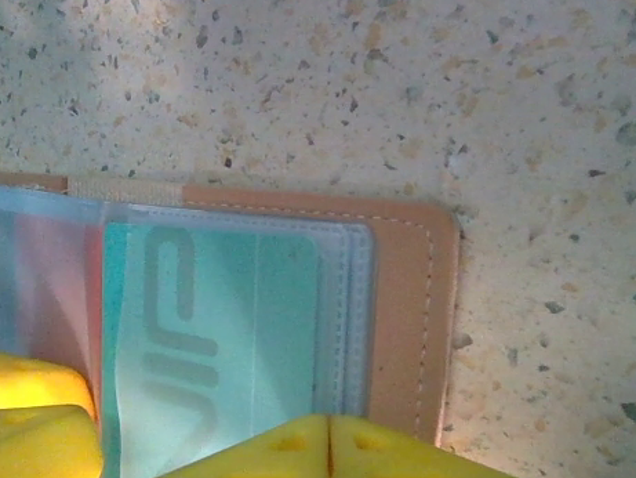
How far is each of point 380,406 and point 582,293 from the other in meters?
0.039

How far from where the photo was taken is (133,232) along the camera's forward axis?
118 mm

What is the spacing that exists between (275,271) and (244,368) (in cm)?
2.0

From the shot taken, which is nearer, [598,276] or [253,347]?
[598,276]

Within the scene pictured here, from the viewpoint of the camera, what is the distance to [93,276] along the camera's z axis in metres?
0.127

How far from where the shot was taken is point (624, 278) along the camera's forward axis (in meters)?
0.077

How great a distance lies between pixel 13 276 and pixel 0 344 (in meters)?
0.021

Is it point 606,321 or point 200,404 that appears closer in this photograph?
point 606,321

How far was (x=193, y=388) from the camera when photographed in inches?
4.37

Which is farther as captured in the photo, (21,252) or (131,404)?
(21,252)

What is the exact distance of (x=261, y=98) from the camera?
0.355ft

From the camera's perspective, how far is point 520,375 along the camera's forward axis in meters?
0.085

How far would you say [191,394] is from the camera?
0.112m

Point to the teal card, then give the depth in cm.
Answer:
(237, 319), 10.4 cm

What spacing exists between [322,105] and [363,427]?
0.057 metres

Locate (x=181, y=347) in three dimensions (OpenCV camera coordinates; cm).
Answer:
(-2.8, 2.2, 11.2)

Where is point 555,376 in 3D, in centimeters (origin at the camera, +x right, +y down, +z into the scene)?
(3.7, 2.1, 8.2)

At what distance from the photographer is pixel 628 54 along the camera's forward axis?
7.5 cm
